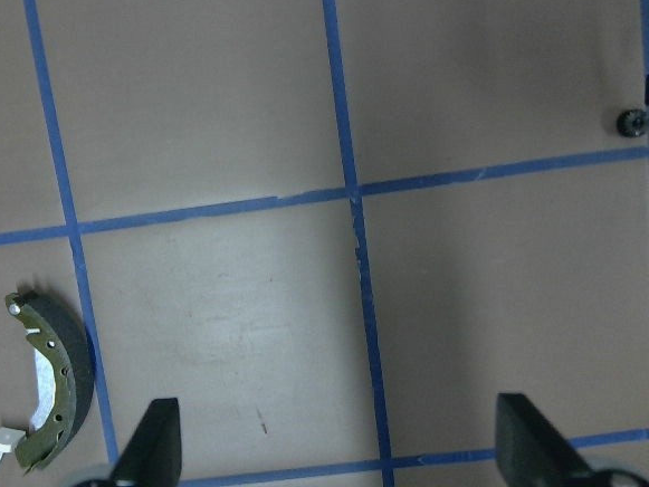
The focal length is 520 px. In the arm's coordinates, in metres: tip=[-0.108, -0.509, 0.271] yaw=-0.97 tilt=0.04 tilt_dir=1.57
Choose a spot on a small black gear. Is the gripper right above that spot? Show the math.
Small black gear: at (630, 123)
Where the gripper would land: (323, 259)
Offset right in the image ≈ 0.244 m
Offset up in the image ≈ 0.106 m
Image right, in the arm's axes = (cos(yaw), sin(yaw)) = (cos(-0.97), sin(-0.97)) = (0.565, -0.825)
Image up, in the arm's axes = (-sin(yaw), cos(yaw)) = (0.825, 0.565)
Move = offset right × image right + offset up × image up = 0.244 × (0.565, -0.825) + 0.106 × (0.825, 0.565) = (0.225, -0.141) m
New position = tip + move = (-0.108, -0.509) + (0.225, -0.141) = (0.117, -0.650) m
Distance to move = √(0.225² + (-0.141)²) = 0.266 m
Lined up (within 0.02 m)? 0.266 ≥ 0.02, so no
